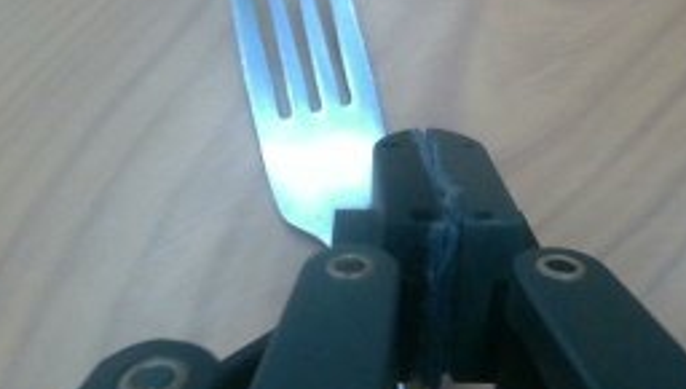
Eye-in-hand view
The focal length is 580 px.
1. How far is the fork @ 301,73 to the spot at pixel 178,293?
~4.7cm
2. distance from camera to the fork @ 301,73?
~11.5cm
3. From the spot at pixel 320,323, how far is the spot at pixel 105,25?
~8.1cm
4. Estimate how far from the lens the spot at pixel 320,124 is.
~10.6cm
